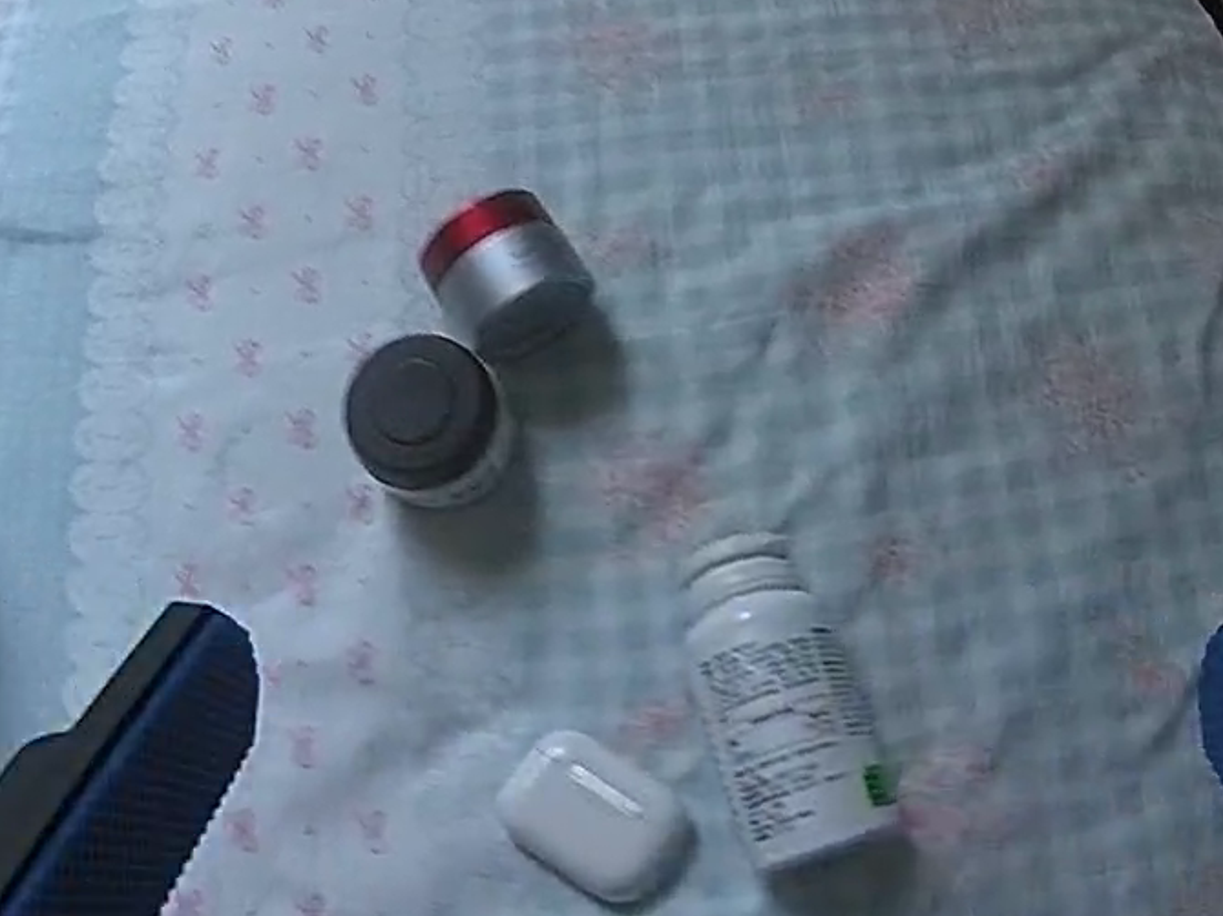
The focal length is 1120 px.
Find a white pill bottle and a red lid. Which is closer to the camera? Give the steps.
White pill bottle: pixel (793, 705), depth ≈ 31.9 cm
Red lid: pixel (490, 221), depth ≈ 39.0 cm
Comparison: 31.9 < 39.0
Closer: white pill bottle
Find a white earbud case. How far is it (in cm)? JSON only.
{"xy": [590, 816], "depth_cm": 33.0}
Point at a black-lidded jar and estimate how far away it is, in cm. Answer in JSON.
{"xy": [426, 422], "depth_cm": 36.0}
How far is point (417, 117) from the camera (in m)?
0.463
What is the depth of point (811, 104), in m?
0.465
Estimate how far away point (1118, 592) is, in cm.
37.3
